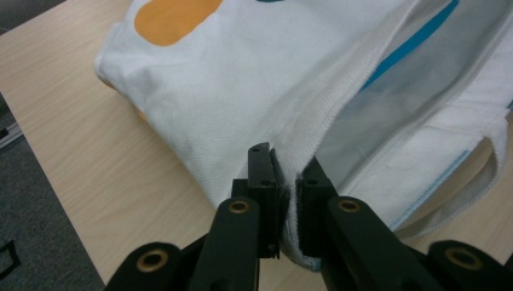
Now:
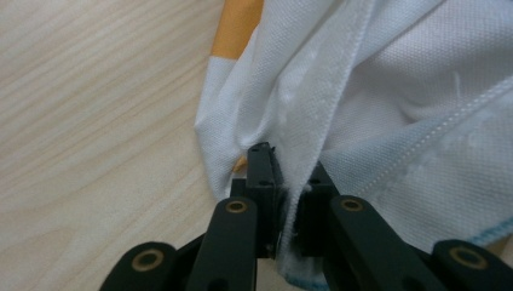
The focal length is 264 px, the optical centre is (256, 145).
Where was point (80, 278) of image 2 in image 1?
[174, 210]
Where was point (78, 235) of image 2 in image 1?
[171, 193]
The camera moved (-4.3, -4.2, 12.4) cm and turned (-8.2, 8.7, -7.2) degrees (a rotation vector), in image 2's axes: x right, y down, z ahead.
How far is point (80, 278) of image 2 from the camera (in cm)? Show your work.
Match in image 1: (174, 210)
Lens distortion: small
Corrected for the turn = (174, 210) rotated by (8.2, -8.7, 7.2) degrees = (124, 160)
Parallax in y = 160 - 278 = -118 px
Pixels from centre = 160 - 145 = 15 px
Depth = (focal length × move down - pixels from centre × move ahead) / parallax = (264 × (-4.2) - 15 × 12.4) / (-118) = (-1108.8 - 186) / (-118) = -1294.8 / (-118) = 11.0 cm
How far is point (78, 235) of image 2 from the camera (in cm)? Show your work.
Match in image 1: (171, 193)
Lens distortion: small
Corrected for the turn = (171, 193) rotated by (8.2, -8.7, 7.2) degrees = (122, 142)
Parallax in y = 142 - 235 = -93 px
Pixels from centre = 142 - 145 = -3 px
Depth = (focal length × move down - pixels from centre × move ahead) / parallax = (264 × (-4.2) - (-3) × 12.4) / (-93) = (-1108.8 - (-37.2)) / (-93) = -1071.6 / (-93) = 11.5 cm
